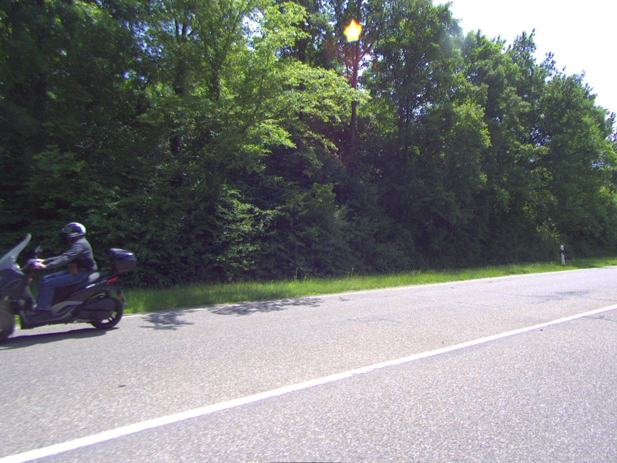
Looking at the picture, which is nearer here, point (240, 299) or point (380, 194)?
point (240, 299)

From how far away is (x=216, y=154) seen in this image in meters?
11.7

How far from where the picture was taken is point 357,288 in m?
10.8

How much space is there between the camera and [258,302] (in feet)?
27.8

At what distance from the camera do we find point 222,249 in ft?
44.3

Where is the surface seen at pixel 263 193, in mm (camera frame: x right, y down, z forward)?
(-2186, -1780, 18401)

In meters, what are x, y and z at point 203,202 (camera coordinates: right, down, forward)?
(-3.42, -0.89, 12.35)

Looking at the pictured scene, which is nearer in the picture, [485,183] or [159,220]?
[159,220]

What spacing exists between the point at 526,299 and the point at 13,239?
44.4ft

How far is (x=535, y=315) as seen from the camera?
7.22 meters

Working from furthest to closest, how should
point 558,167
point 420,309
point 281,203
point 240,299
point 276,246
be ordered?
point 558,167
point 281,203
point 276,246
point 240,299
point 420,309

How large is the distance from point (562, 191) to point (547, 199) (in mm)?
1764

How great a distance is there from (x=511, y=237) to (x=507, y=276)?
13.5 metres

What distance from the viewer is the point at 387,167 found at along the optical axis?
2500 centimetres

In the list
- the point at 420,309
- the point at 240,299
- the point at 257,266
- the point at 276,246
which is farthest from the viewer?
the point at 276,246

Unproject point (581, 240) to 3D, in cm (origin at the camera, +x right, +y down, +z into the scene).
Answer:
(2421, 76, 3358)

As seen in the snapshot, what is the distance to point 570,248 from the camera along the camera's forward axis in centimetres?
3062

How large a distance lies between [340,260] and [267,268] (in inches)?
135

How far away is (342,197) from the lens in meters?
20.4

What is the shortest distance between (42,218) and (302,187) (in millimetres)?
10700

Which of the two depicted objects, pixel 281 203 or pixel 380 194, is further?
pixel 380 194

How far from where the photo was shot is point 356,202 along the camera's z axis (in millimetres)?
18123

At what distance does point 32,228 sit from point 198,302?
5447mm
